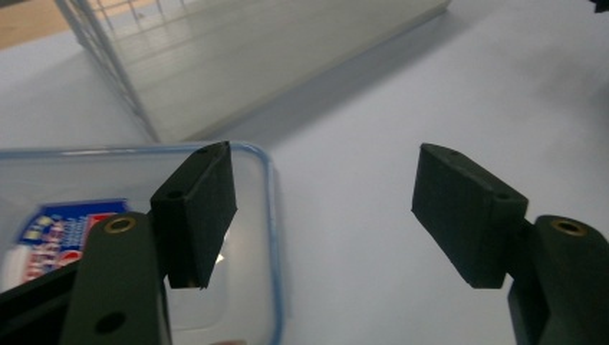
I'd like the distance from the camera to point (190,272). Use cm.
Roughly 8.0 centimeters from the viewpoint.

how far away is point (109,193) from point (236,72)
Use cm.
Looks like 15.3 centimeters.

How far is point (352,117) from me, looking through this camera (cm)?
30.0 centimeters, roughly.

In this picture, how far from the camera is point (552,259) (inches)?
The depth is 2.4 inches.

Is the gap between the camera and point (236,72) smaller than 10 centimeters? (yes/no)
no

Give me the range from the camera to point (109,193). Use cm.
23.2 centimeters.

